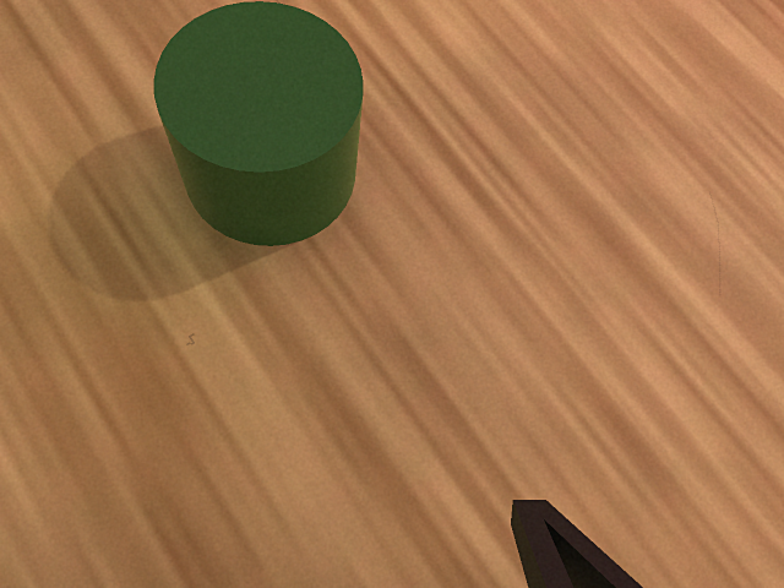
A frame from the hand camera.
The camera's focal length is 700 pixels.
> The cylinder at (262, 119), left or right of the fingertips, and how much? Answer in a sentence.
The left/right gap between the gripper fingers and the cylinder at (262, 119) measures 1.1 centimetres right.
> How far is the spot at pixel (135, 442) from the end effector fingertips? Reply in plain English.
Straight-line range from the fingertips to the spot at pixel (135, 442): 3.0 centimetres.
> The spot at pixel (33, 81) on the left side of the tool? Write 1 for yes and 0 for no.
1
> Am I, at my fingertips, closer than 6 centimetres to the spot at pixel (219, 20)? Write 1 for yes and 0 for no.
0
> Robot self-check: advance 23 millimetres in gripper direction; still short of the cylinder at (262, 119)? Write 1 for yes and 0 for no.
1
